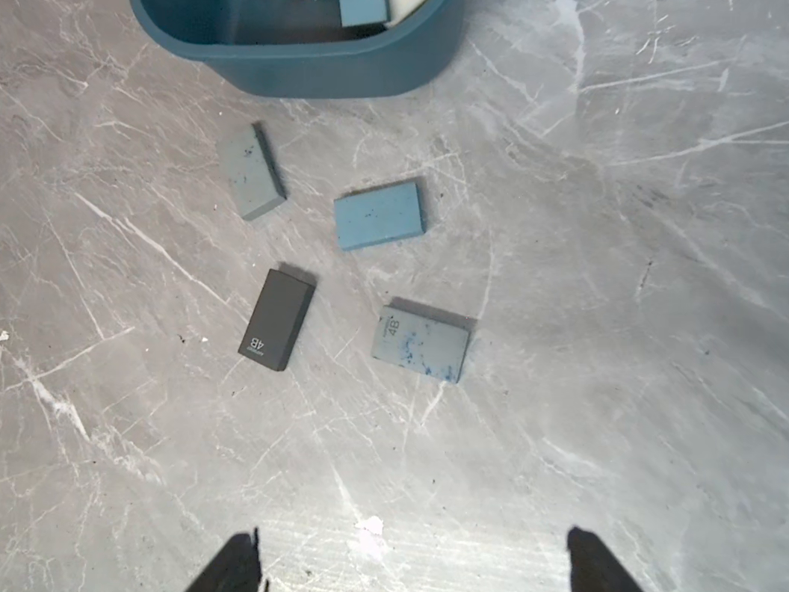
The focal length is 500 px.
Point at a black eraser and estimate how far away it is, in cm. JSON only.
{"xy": [282, 302], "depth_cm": 26.0}
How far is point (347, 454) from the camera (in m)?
0.252
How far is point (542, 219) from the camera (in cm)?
24.8
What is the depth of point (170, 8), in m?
0.254
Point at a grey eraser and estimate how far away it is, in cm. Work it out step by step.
Position in the image: (247, 168)
Edge pixels: (235, 134), (264, 212)
Apparent span = √((264 − 235)² + (212 − 134)²) = 83 px
Physical span ≈ 4.6 cm
Distance = focal length × physical span / apparent span = 500 × 4.6 / 83 = 27.7 cm
